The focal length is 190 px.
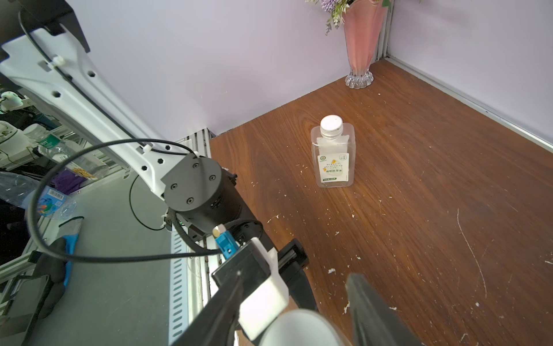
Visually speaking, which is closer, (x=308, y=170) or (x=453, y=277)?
(x=453, y=277)

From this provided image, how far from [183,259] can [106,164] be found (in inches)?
18.53

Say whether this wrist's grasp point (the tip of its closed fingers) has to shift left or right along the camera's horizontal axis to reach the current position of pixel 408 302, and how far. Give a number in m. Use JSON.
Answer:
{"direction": "right", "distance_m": 0.195}

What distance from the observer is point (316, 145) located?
0.357 metres

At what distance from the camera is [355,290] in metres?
0.084

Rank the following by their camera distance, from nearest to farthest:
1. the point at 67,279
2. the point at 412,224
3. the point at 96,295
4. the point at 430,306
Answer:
the point at 430,306 → the point at 412,224 → the point at 96,295 → the point at 67,279

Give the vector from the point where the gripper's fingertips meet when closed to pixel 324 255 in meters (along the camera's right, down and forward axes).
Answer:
(0.074, 0.096, 0.282)

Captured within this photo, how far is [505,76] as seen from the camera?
440 mm

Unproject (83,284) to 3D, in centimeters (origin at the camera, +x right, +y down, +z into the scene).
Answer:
(-47.3, 23.7, 45.0)

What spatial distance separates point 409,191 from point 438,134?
0.608 feet

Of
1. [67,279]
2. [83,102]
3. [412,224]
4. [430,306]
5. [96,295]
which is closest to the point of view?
[83,102]

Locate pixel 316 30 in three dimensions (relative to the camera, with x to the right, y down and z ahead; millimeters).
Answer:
(93, -410, 590)

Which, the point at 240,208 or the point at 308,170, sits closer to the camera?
the point at 240,208

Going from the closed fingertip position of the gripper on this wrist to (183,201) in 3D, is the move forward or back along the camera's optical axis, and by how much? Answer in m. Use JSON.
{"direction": "forward", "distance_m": 0.107}

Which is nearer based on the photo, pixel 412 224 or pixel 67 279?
pixel 412 224

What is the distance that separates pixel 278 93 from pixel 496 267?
660mm

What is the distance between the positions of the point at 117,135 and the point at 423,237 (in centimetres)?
49.3

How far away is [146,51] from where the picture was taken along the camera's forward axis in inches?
19.57

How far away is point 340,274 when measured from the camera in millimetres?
353

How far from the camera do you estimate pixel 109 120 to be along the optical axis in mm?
217

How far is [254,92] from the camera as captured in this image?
0.654 m

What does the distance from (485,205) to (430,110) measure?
27.5 centimetres

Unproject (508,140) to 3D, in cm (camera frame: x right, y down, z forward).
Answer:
(49.9, -7.1, 43.3)

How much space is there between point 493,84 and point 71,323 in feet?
3.511

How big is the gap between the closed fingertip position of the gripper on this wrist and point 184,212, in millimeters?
148

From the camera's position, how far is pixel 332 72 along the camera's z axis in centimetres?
69.4

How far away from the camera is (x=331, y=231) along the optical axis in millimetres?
401
